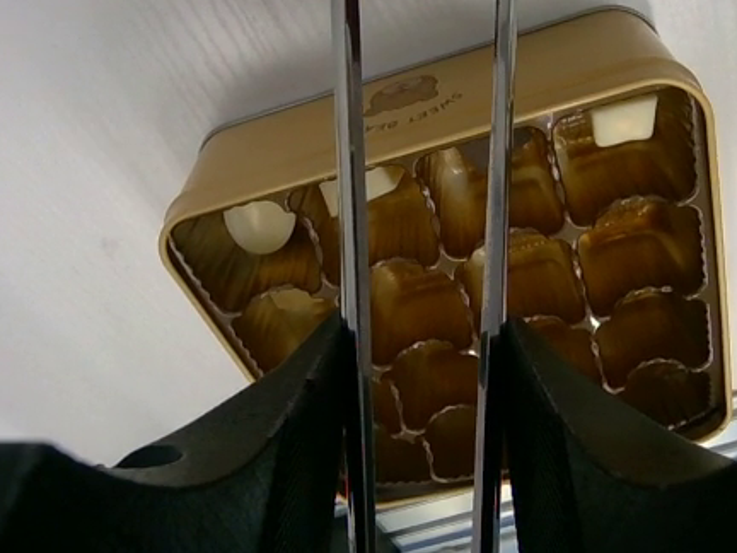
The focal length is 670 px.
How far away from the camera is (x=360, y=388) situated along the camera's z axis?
133 mm

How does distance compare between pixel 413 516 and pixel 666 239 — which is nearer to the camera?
pixel 666 239

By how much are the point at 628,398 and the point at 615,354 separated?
0.04 metres

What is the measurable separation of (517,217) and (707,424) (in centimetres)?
14.2

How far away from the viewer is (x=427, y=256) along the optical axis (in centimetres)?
23.0

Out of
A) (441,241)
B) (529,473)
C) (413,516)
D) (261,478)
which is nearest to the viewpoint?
(261,478)

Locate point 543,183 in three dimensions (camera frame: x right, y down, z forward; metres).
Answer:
(0.060, -0.032, 0.222)

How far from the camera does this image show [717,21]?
22.0 centimetres

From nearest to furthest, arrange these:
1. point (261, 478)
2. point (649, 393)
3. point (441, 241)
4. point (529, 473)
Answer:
point (261, 478)
point (529, 473)
point (441, 241)
point (649, 393)

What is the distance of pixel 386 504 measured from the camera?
324mm

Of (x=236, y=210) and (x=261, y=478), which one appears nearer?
(x=261, y=478)

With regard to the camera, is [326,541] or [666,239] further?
[666,239]

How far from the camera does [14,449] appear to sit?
3.7 centimetres

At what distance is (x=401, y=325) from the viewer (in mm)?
272

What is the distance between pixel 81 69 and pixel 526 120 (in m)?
0.16

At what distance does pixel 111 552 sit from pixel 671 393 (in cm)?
29.8

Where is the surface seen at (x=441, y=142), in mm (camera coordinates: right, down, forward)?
(21, -39, 195)

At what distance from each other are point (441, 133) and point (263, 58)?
3.25 inches

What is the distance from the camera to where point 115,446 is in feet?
1.31

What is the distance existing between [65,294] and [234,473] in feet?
0.94

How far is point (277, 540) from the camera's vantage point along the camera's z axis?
69 millimetres

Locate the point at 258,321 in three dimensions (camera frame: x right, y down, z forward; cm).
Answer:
(-4.2, 1.7, 26.5)

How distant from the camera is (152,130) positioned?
0.866 feet
